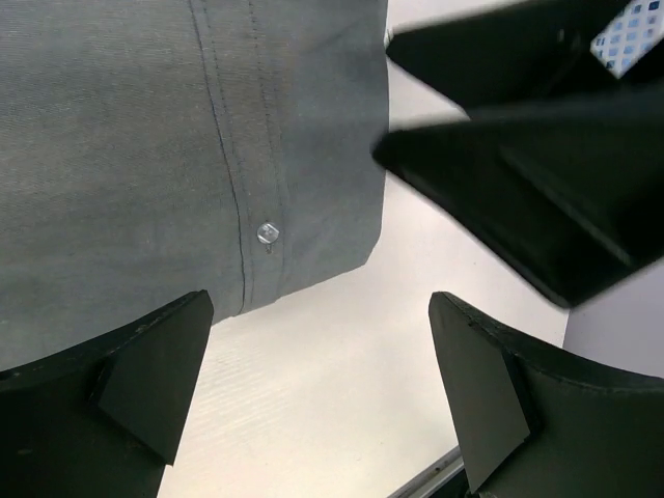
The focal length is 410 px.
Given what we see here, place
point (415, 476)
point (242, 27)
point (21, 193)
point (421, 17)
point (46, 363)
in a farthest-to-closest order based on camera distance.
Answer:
point (415, 476) → point (421, 17) → point (242, 27) → point (21, 193) → point (46, 363)

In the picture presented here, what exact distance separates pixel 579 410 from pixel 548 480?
0.022 m

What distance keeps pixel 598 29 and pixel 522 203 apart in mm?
110

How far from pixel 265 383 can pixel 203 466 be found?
0.215ft

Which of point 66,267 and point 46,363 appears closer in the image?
point 46,363

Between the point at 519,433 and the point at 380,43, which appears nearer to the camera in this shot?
the point at 519,433

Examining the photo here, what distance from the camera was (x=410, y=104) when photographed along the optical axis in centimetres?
30.8

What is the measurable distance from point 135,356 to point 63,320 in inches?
4.20

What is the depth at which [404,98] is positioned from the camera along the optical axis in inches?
11.92

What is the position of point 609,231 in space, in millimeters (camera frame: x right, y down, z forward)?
(82, -7, 120)

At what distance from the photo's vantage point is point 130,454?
0.094 metres

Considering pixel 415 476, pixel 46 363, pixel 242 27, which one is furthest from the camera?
pixel 415 476

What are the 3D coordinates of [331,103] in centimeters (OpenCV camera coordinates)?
(-0.2, -8.7, 23.2)

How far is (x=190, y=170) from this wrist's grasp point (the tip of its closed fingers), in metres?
0.094

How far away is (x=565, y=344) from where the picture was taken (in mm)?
684

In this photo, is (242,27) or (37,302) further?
(242,27)

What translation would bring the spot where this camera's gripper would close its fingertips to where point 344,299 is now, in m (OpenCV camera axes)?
(0.014, 0.018, 0.163)

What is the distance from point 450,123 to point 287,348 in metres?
0.214

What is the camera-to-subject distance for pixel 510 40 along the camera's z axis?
176 millimetres

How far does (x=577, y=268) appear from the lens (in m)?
0.128

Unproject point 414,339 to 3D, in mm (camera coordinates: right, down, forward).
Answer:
(75, 80, 383)

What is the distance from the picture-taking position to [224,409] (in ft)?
0.876

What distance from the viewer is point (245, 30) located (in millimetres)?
192

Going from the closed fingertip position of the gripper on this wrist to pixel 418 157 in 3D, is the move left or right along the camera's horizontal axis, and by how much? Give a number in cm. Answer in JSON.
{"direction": "right", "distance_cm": 3.0}

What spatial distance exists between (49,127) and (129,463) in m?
0.132

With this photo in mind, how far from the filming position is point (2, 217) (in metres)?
0.153

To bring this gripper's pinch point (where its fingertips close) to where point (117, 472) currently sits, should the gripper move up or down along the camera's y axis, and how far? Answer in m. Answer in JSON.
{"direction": "down", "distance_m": 0.032}
